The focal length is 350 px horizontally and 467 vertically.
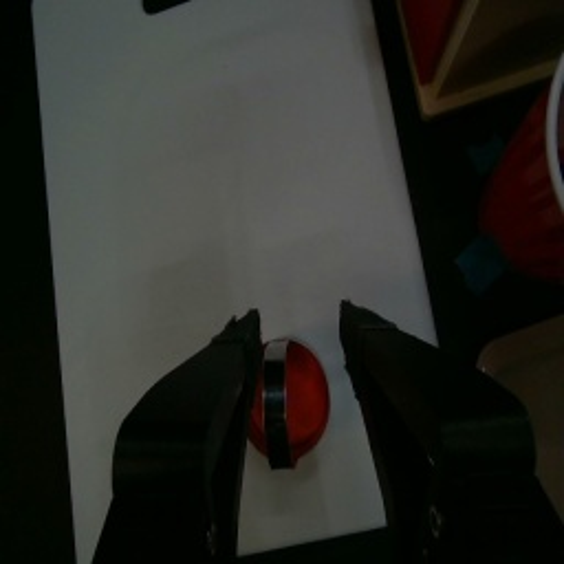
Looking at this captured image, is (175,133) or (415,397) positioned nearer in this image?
(415,397)

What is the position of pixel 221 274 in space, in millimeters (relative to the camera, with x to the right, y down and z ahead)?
(-43, -4, 244)

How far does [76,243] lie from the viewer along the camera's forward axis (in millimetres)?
260

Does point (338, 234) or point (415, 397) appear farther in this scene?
point (338, 234)

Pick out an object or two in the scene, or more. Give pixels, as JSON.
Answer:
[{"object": "cutter", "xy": [289, 397]}]

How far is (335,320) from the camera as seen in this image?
0.232 meters

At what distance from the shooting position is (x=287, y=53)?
0.825 ft

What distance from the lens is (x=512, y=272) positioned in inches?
8.75

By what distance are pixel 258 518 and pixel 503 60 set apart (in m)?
0.270

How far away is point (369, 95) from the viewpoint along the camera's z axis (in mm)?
242

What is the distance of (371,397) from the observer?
0.385 ft

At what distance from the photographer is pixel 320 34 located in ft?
0.819

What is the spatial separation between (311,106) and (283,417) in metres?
0.166

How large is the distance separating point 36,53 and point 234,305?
229mm

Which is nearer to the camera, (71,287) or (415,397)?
(415,397)

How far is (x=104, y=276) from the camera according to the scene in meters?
0.255

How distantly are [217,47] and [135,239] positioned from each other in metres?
0.124

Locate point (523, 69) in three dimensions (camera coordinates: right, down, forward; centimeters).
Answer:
(16.0, -10.6, 22.6)
